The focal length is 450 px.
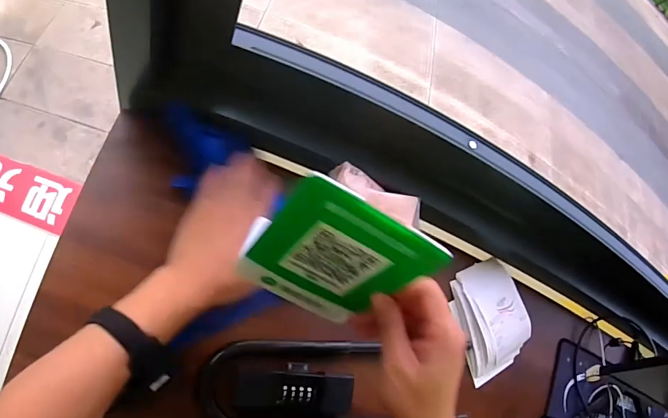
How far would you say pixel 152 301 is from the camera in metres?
0.35

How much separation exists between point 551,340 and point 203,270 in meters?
0.53

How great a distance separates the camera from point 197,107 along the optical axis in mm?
472

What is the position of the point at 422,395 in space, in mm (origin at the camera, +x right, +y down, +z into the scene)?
(72, 135, 313)

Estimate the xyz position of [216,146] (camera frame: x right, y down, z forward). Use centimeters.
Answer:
(-12.6, -6.9, 47.5)

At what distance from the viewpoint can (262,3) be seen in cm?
183.4

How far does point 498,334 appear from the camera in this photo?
549mm

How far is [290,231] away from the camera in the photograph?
0.32 m

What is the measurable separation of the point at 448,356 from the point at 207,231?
251mm

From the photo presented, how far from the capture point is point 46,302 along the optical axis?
0.37m

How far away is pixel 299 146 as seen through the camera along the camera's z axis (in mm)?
506

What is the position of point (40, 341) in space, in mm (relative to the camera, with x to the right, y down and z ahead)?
(-287, 129, 361)

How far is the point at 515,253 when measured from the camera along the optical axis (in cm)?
57.7

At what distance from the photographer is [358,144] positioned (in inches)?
20.49

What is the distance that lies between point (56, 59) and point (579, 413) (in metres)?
1.97
